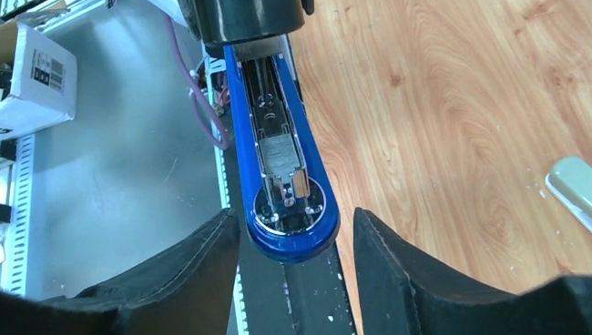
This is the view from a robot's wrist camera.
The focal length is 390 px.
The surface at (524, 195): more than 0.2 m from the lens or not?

Yes.

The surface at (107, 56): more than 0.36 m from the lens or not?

Yes.

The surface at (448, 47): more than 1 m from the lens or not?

No.

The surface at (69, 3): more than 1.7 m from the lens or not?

No.

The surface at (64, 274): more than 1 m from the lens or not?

No.

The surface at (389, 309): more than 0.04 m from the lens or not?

Yes.

